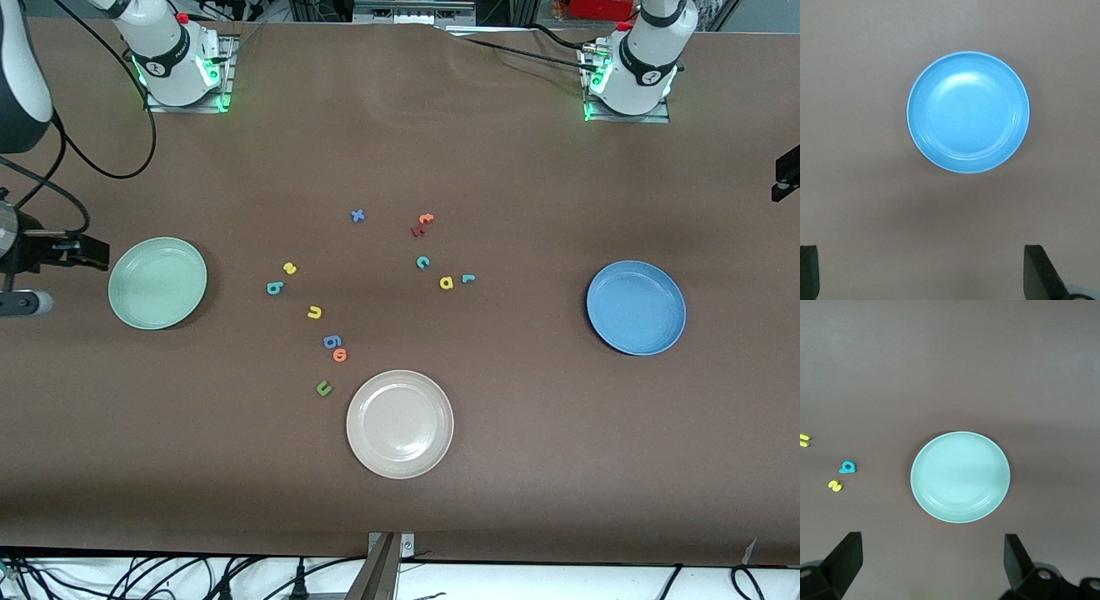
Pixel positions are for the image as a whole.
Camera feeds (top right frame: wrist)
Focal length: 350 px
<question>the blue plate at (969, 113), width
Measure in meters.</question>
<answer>0.197</answer>
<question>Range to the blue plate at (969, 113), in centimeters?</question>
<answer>57.9</answer>
